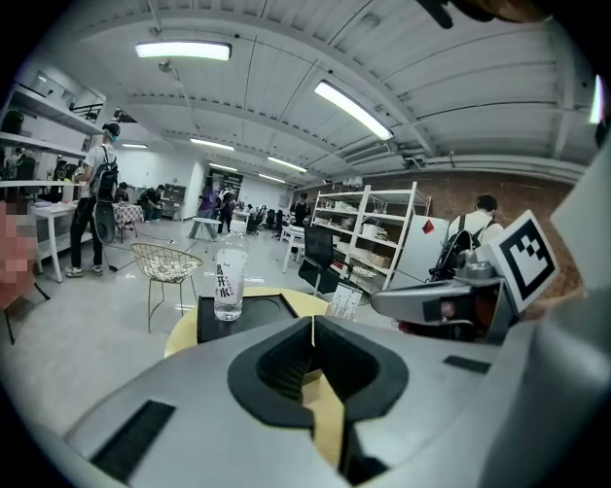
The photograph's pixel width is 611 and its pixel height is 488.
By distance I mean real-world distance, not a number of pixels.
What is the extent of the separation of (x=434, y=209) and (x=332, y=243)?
196.7cm

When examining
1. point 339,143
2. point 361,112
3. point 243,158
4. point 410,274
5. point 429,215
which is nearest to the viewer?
point 361,112

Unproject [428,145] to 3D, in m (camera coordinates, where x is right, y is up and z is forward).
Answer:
(1.947, 1.583, 1.645)

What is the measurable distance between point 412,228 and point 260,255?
3.09 meters

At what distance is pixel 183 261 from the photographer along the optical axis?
1.05 meters

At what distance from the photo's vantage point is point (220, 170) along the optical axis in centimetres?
502.9

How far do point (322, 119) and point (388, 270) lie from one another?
290.7 cm

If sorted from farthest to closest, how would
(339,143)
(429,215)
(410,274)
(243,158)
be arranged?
1. (243,158)
2. (339,143)
3. (429,215)
4. (410,274)

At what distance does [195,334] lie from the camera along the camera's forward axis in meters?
0.29

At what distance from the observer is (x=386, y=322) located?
1.81 m

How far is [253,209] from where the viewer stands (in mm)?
5370

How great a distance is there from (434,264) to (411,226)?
0.64m

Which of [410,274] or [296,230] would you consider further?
[296,230]

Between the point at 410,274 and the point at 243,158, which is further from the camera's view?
the point at 243,158

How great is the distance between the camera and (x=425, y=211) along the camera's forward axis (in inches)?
82.63

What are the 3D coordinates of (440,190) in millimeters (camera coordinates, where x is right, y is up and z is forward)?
(2349, 952, 1930)

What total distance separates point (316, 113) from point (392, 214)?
245.8 cm

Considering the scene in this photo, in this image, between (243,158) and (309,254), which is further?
(243,158)

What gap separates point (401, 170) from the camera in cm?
255.9

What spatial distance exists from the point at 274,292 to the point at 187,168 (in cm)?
627.2

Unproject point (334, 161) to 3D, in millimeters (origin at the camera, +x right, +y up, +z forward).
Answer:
(827, 2402, 3909)

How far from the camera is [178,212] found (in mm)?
4542

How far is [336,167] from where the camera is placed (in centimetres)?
427.6
